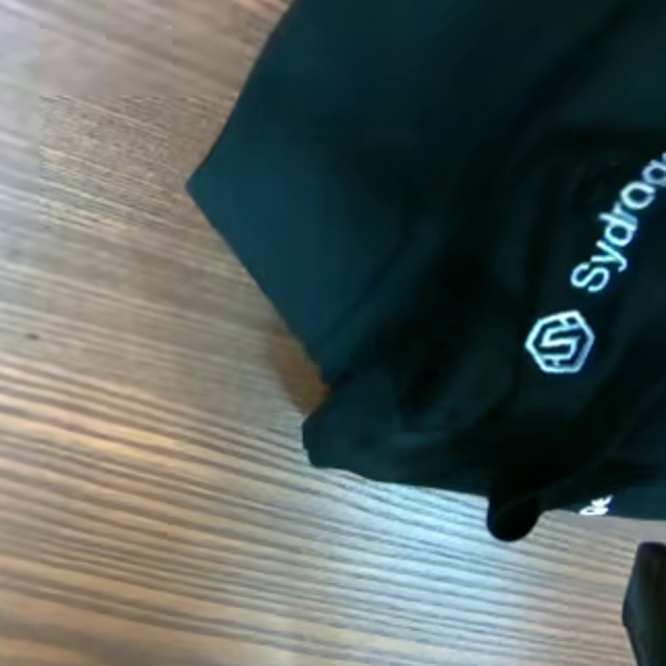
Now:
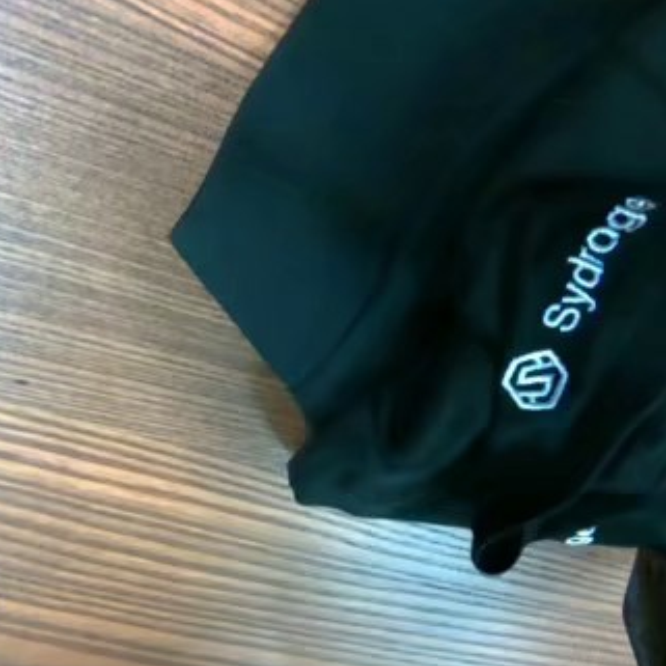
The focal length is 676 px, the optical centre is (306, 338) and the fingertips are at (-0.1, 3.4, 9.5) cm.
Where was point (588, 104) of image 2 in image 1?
[629, 50]
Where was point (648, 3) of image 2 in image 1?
out of view
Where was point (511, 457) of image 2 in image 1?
[532, 421]
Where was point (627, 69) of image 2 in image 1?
out of view
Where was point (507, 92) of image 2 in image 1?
[543, 38]
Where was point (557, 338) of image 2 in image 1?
[584, 298]
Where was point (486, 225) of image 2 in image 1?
[516, 179]
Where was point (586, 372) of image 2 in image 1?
[613, 334]
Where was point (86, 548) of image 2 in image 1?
[94, 508]
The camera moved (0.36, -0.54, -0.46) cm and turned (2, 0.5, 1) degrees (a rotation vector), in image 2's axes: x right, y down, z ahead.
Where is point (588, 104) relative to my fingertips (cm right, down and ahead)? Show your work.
Match in image 1: (629, 50)
Lens distortion: small
With the camera's turn undone = (629, 50) rotated by (-2, -0.5, -1) degrees = (613, 73)
Shift in y = 73 - 104 = -31 px
Pixels from centre = 73 - 338 = -265 px
Depth = (focal length × move down - pixels from centre × move ahead) / shift = (676 × (-0.54) - (-265) × (-0.46)) / (-31) = (-365.04 - 121.9) / (-31) = -486.94 / (-31) = 15.7 cm
Right of the camera = (x - centre x) × depth / focal length = (588 - 306) × 15.7 / 676 = 6.5 cm
Down from the camera = (y - centre y) × depth / focal length = (104 - 338) × 15.7 / 676 = -5.4 cm
From the fingertips = (right, down, depth) - fingertips = (6.5, -5.4, 15.7) - (-0.1, 3.4, 9.5) = (6.6, -8.8, 6.2) cm
Between the fingers? no
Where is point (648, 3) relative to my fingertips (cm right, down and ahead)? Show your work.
Match in image 1: out of view, so can't triangulate
Estimated depth ≈ 15.3 cm
Right of the camera = (x - centre x) × depth / focal length = (648 - 306) × 15.3 / 676 = 7.7 cm
Down from the camera = (y - centre y) × depth / focal length = (3 - 338) × 15.3 / 676 = -7.6 cm
From the fingertips = (right, down, depth) - fingertips = (7.7, -7.6, 15.3) - (-0.1, 3.4, 9.5) = (7.8, -11.0, 5.8) cm
Between the fingers? no
